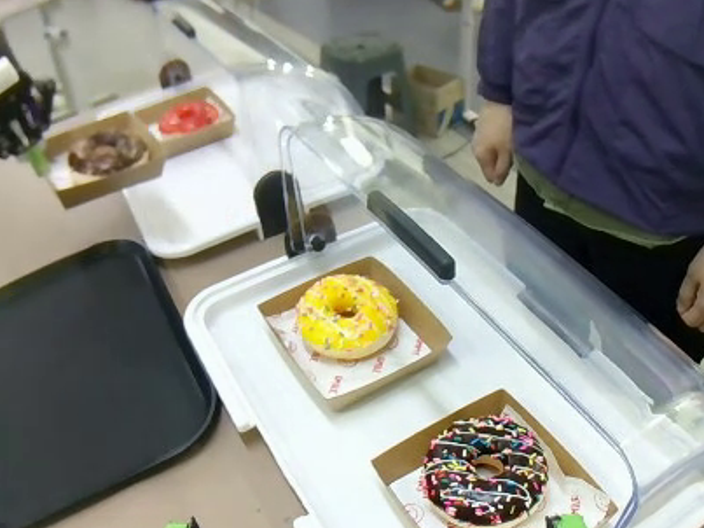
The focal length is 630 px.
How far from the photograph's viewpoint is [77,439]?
538mm

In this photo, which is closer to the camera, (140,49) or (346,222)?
(346,222)

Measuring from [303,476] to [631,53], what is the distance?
0.47 meters

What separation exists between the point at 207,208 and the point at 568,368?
53.7cm

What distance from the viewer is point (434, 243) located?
381 mm

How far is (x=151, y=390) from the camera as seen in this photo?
574 mm

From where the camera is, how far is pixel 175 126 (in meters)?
0.91

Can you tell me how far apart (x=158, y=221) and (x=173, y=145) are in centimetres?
16.3

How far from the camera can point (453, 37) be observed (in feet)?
10.07

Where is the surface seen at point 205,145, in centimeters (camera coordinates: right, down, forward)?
(-21.7, -17.6, 91.1)

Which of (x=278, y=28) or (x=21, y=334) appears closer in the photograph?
(x=21, y=334)

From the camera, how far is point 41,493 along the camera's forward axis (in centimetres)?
49.6

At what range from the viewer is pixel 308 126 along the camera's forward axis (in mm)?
554

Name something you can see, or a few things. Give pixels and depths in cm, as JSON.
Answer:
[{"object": "black tray", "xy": [72, 382], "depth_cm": 59.3}]

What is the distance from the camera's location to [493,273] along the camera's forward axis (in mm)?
413

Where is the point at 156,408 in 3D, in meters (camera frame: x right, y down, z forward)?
(-0.184, 0.130, 0.559)

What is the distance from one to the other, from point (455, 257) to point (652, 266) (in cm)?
44.0

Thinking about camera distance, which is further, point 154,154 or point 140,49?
point 140,49
